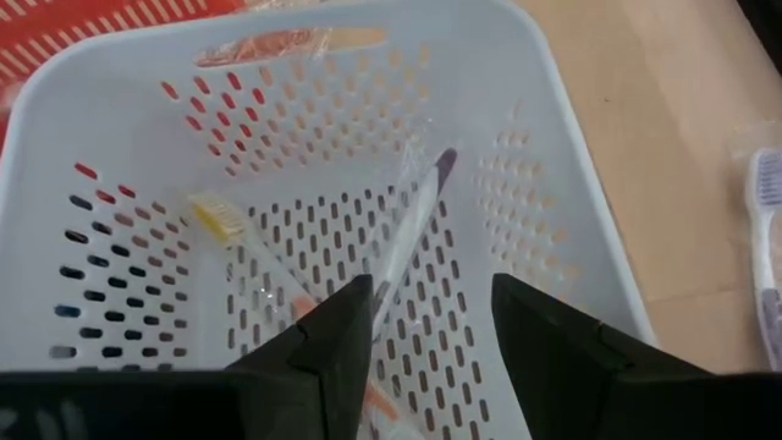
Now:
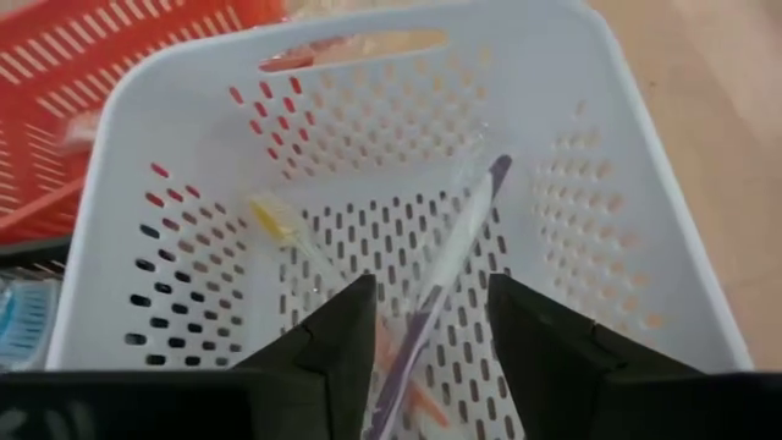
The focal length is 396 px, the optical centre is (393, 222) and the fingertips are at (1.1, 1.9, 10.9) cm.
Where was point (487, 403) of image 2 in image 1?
[435, 393]
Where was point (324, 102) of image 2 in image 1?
[265, 97]
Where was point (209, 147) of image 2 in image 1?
[142, 144]
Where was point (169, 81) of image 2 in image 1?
[92, 74]
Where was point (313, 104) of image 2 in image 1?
[254, 100]
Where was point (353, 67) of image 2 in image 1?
[293, 63]
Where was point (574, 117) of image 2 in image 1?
[511, 117]
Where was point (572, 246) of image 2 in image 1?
[512, 240]
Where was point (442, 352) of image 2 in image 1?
[392, 346]
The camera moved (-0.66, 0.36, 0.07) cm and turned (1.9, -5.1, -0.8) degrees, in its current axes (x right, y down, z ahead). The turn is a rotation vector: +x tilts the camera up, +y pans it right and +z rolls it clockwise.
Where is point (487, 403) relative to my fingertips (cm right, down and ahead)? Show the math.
Same point in image 1: (435, 393)
Lens distortion: small
Corrected for the turn = (435, 393) rotated by (-1.9, 5.1, 0.8) degrees = (469, 412)
Shift in x = 469 - 487 = -18 px
Pixels from centre = 469 - 393 = 76 px
Depth = (focal length × move right - pixels from centre × move ahead) / shift = (396 × (-0.66) - 76 × 0.07) / (-18) = (-261.36 - 5.32) / (-18) = -266.68 / (-18) = 14.8 cm
Right of the camera = (x - centre x) × depth / focal length = (487 - 393) × 14.8 / 396 = 3.5 cm
Down from the camera = (y - centre y) × depth / focal length = (403 - 222) × 14.8 / 396 = 6.8 cm
From the fingertips = (right, down, depth) - fingertips = (3.5, 6.8, 14.8) - (1.1, 1.9, 10.9) = (2.4, 4.9, 3.9) cm
Between the fingers? no
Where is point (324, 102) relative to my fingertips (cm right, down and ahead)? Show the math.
Same point in image 1: (265, 97)
Lens distortion: small
Corrected for the turn = (265, 97) rotated by (-1.9, 5.1, 0.8) degrees = (306, 113)
Shift in x = 306 - 324 = -18 px
Pixels from centre = 306 - 393 = -87 px
Depth = (focal length × move right - pixels from centre × move ahead) / shift = (396 × (-0.66) - (-87) × 0.07) / (-18) = (-261.36 - (-6.09)) / (-18) = -255.27 / (-18) = 14.2 cm
Right of the camera = (x - centre x) × depth / focal length = (324 - 393) × 14.2 / 396 = -2.5 cm
Down from the camera = (y - centre y) × depth / focal length = (102 - 222) × 14.2 / 396 = -4.3 cm
From the fingertips = (right, down, depth) - fingertips = (-2.5, -4.3, 14.2) - (1.1, 1.9, 10.9) = (-3.6, -6.2, 3.3) cm
Between the fingers? no
